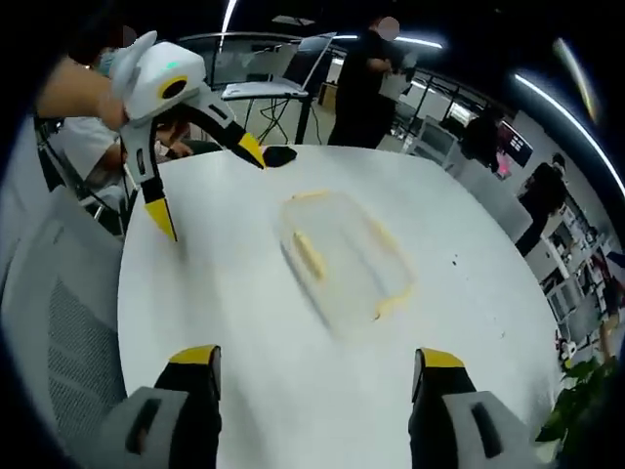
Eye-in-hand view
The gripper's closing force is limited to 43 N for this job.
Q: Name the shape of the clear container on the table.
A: rectangular with rounded corners
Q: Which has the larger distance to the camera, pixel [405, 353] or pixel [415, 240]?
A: pixel [415, 240]
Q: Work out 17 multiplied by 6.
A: 102
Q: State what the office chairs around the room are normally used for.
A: They are used for sitting on.
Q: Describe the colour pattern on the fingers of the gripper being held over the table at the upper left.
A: dark with yellow tips
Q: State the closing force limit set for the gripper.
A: The closing force limit is 43 N.
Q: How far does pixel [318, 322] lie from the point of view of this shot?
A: 24 cm
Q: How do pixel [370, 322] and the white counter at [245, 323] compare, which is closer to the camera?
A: the white counter at [245, 323]
